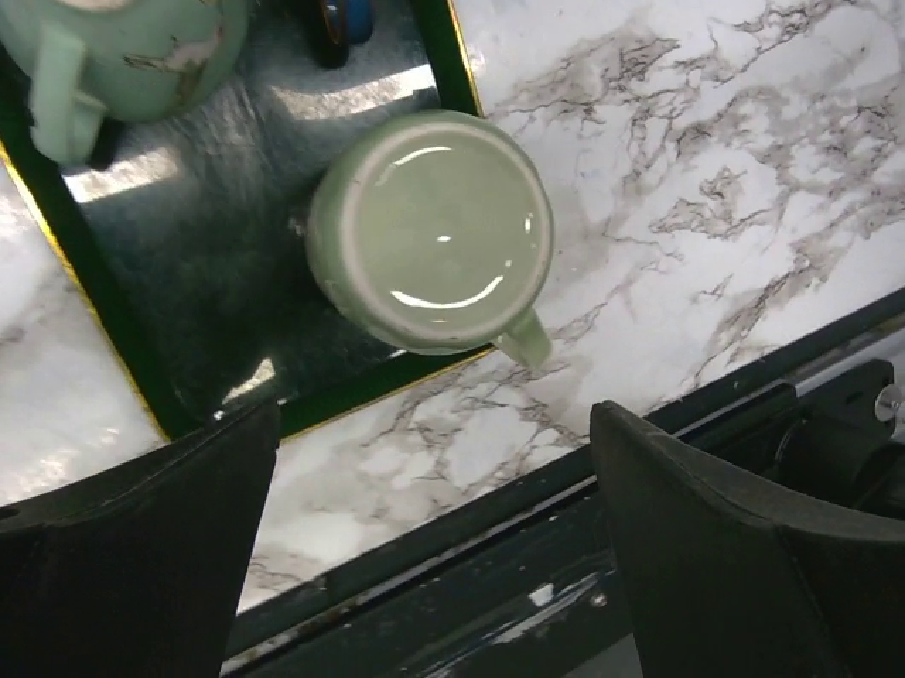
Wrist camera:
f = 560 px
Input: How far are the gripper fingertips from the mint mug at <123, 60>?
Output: Approximately 15.5 cm.
